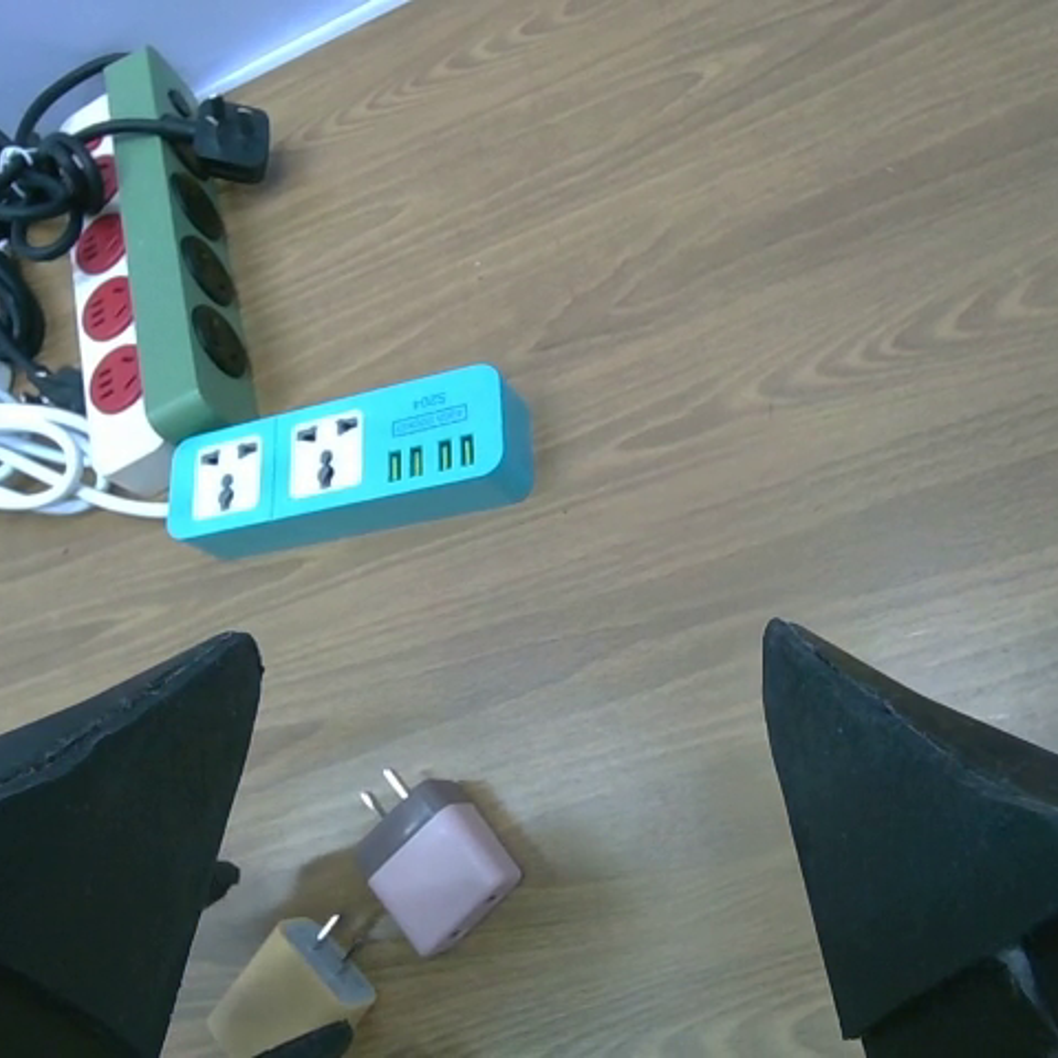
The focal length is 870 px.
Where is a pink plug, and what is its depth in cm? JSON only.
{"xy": [439, 871], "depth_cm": 29.2}
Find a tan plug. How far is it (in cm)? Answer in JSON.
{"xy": [289, 988], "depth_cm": 30.1}
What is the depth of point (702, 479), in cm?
33.1
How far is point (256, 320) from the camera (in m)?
0.44
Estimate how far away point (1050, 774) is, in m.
0.08
